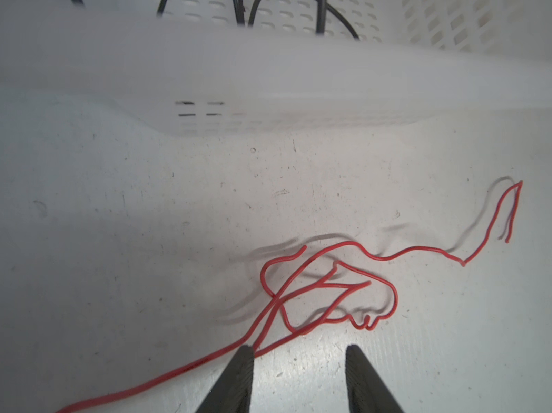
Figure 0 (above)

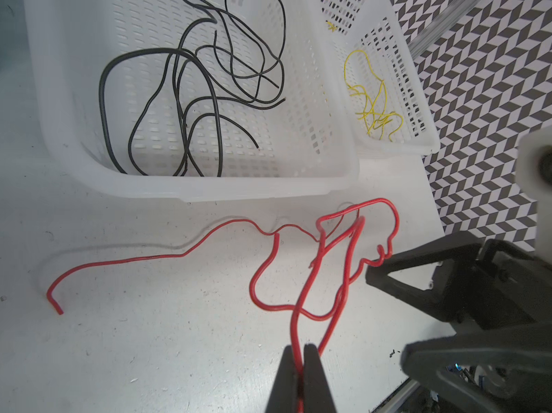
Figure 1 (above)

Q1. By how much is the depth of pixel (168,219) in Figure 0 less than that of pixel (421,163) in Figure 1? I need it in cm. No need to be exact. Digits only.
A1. 49

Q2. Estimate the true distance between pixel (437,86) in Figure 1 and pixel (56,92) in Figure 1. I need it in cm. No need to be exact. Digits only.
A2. 81

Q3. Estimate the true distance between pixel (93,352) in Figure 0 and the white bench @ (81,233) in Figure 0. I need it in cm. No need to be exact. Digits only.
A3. 6

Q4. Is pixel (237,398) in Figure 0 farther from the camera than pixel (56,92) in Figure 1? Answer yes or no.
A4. no

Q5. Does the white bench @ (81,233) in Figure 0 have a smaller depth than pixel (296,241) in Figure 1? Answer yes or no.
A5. yes

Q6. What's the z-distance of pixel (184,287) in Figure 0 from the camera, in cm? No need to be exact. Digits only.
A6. 13

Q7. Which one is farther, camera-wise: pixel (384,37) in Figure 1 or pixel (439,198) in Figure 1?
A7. pixel (439,198) in Figure 1

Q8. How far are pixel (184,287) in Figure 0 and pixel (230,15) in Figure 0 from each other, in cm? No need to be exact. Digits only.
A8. 18

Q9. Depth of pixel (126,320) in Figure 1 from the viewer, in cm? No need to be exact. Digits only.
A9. 21

